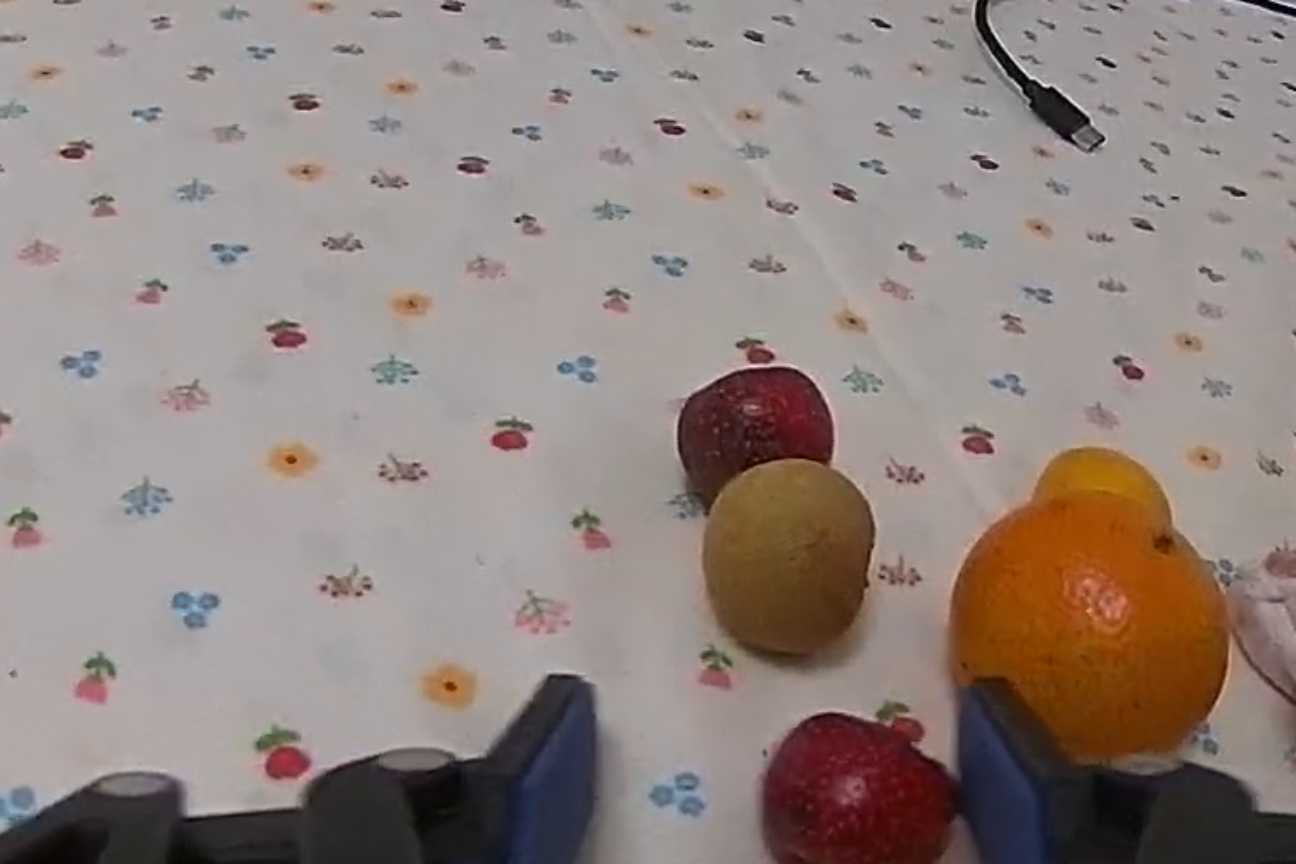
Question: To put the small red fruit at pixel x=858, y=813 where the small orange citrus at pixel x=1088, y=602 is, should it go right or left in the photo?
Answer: Right.

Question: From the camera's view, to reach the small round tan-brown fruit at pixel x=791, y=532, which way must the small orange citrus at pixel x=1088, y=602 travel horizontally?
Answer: Left.

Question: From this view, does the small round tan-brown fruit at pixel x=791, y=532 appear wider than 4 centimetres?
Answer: No.

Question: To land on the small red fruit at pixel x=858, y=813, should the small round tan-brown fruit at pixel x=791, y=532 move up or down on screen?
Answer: Down.

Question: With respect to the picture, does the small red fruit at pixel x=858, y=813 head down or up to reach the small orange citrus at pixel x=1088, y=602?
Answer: Up.

